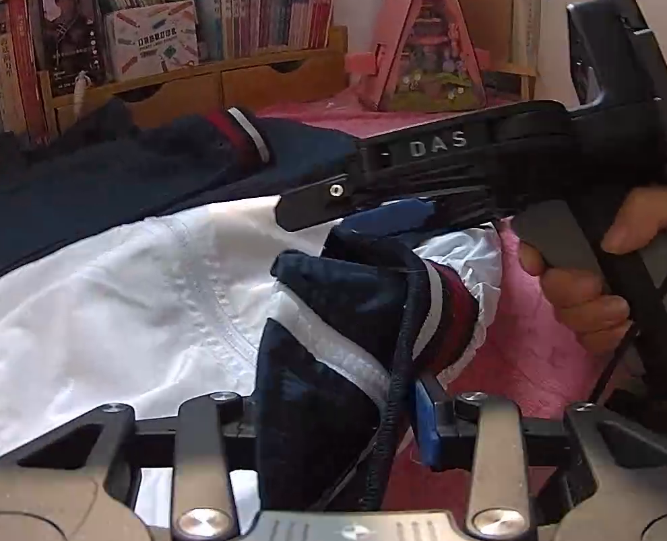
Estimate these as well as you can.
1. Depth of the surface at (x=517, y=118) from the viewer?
Approx. 16.9 centimetres
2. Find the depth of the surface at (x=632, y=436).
Approx. 7.9 centimetres
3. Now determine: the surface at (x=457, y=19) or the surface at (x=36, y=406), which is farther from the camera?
The surface at (x=457, y=19)
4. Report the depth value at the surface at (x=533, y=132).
Approx. 16.7 centimetres
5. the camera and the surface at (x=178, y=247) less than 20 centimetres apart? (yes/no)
No
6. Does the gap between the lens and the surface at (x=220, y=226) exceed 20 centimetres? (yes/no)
Yes
